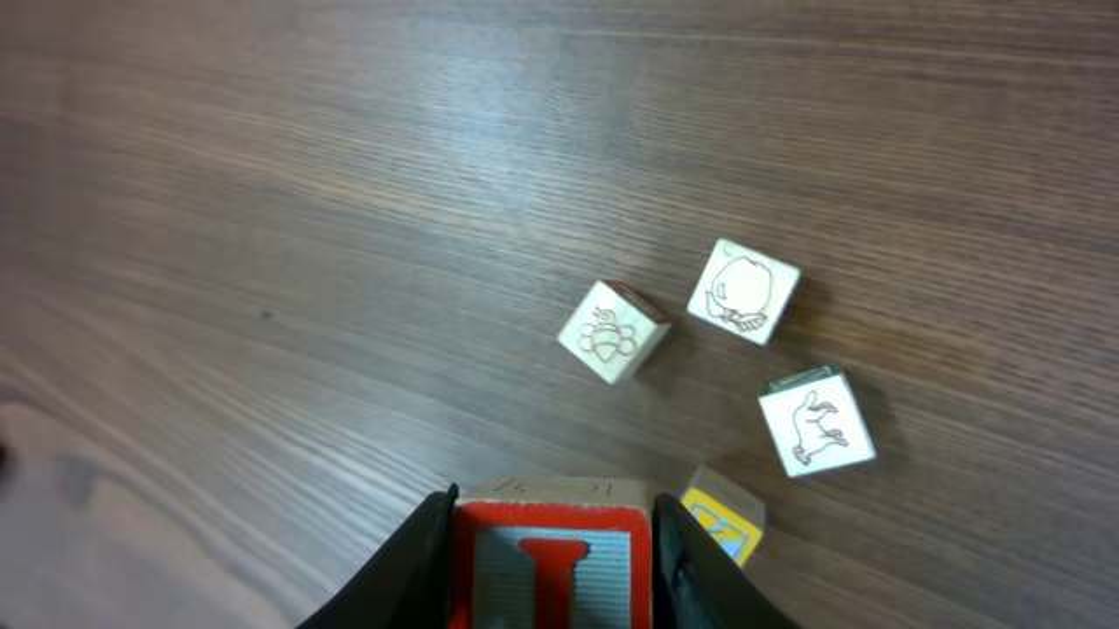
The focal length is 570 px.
**Which way would a fan aimed from the pale letter cube @ (810, 409) at the cream cube @ (616, 329) push the air, right or left as seen by the camera?
1: left
2: right**
1: left

**Reading across the image the way English is read, which one comes later, the pale letter cube @ (810, 409) or the cream cube @ (616, 329)?
1: the pale letter cube
2: the cream cube**
1: the pale letter cube

